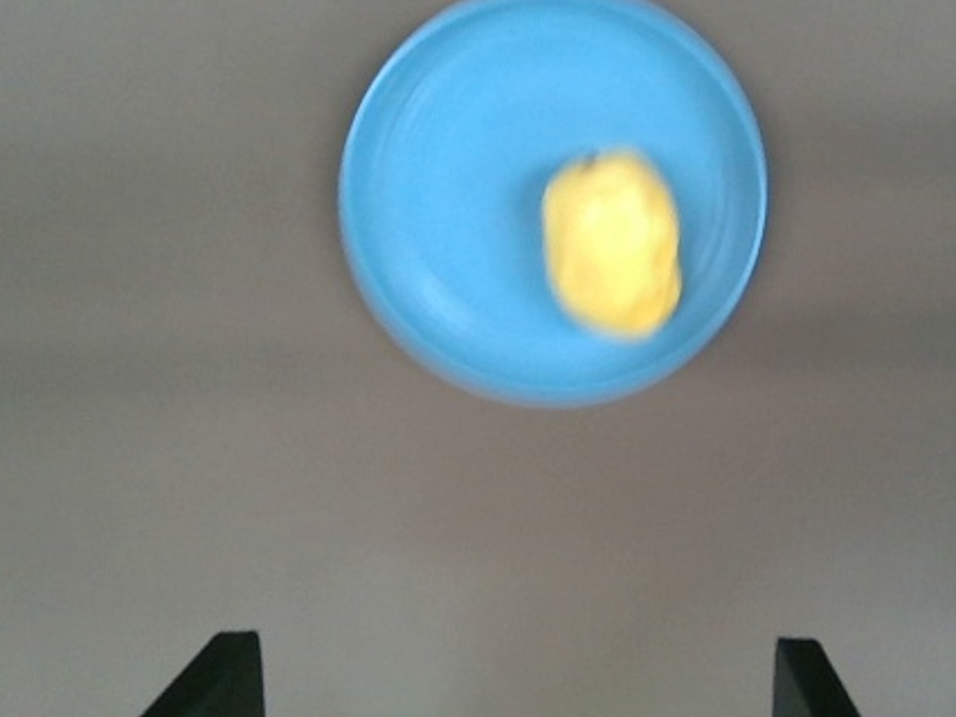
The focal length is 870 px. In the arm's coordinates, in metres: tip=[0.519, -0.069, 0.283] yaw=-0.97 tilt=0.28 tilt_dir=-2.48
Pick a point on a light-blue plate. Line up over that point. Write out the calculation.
Light-blue plate: at (529, 77)
Where the gripper would land: (543, 255)
Gap right in the picture ≈ -0.006 m
Gap up in the picture ≈ 0.077 m
Picture right, in the arm's axes = (cos(yaw), sin(yaw)) = (cos(-0.97), sin(-0.97)) = (0.565, -0.825)
Picture up, in the arm's axes = (-sin(yaw), cos(yaw)) = (0.825, 0.565)
Move = gap right × picture right + gap up × picture up = -0.006 × (0.565, -0.825) + 0.077 × (0.825, 0.565) = (0.060, 0.048) m
Goal = tip + move = (0.519, -0.069) + (0.060, 0.048) = (0.579, -0.021) m
Distance to move = √(0.060² + 0.048²) = 0.077 m
Lined up already (within 0.02 m)? 0.077 ≥ 0.02, so no
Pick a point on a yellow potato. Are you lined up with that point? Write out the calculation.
Yellow potato: at (610, 214)
Where the gripper would land: (543, 255)
Gap right in the picture ≈ 0.030 m
Gap up in the picture ≈ 0.022 m
Picture right, in the arm's axes = (cos(yaw), sin(yaw)) = (cos(-0.97), sin(-0.97)) = (0.565, -0.825)
Picture up, in the arm's axes = (-sin(yaw), cos(yaw)) = (0.825, 0.565)
Move = gap right × picture right + gap up × picture up = 0.030 × (0.565, -0.825) + 0.022 × (0.825, 0.565) = (0.035, -0.012) m
Goal = tip + move = (0.519, -0.069) + (0.035, -0.012) = (0.554, -0.081) m
Distance to move = √(0.035² + (-0.012)²) = 0.037 m
Lined up (within 0.02 m)? 0.037 ≥ 0.02, so no
